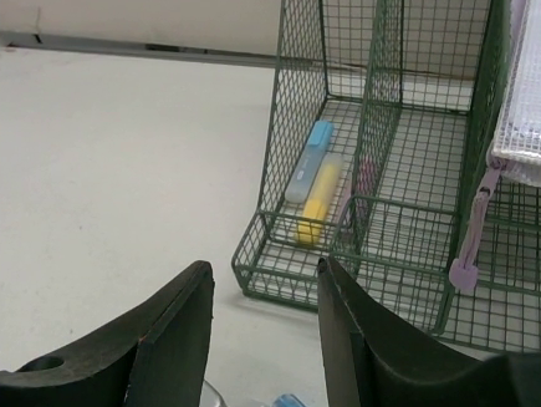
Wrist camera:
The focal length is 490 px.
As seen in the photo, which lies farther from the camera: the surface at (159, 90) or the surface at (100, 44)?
the surface at (100, 44)
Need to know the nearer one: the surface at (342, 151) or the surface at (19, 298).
the surface at (19, 298)
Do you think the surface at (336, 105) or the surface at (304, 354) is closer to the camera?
the surface at (304, 354)
